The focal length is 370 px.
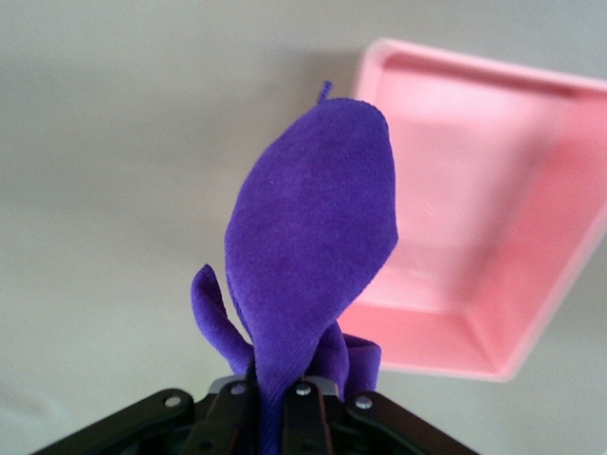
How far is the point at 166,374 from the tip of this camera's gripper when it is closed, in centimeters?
47.6

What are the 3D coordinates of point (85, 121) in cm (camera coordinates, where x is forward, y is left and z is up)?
(37.6, 22.7, 11.1)

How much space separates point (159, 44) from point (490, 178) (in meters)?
0.374

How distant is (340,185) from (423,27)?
0.853ft

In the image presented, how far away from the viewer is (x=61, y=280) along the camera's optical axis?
47.1 cm

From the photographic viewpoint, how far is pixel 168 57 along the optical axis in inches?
13.72

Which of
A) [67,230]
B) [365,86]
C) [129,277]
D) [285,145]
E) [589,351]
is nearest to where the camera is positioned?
[285,145]

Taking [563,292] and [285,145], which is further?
[563,292]

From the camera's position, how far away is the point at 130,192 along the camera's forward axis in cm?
41.5

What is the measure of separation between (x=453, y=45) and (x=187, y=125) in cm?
27.5

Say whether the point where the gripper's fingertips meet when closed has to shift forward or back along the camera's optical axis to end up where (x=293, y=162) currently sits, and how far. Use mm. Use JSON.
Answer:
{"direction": "forward", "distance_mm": 26}

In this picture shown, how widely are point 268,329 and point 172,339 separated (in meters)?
0.461

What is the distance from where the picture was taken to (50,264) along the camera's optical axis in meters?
0.460

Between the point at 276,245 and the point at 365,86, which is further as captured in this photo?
the point at 365,86

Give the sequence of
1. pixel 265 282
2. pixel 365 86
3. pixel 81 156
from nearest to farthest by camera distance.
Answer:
pixel 265 282 < pixel 365 86 < pixel 81 156

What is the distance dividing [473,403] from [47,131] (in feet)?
2.336

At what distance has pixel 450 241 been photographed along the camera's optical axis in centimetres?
45.2

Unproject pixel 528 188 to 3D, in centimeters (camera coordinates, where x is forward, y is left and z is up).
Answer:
(42.2, -25.8, 4.7)

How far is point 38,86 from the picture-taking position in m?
0.359

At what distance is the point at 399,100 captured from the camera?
0.372 meters

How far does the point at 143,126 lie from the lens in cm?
37.9

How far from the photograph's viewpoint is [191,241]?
0.447m

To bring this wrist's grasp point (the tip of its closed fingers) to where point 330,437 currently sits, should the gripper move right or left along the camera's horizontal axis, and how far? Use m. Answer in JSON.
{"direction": "right", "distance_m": 0.017}

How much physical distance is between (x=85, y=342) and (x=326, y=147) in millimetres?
506

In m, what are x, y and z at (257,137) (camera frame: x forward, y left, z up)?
(0.387, 0.051, 0.096)

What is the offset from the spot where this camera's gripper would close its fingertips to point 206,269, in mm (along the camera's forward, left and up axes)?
(36, 43, 38)

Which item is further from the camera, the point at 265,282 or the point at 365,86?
the point at 365,86
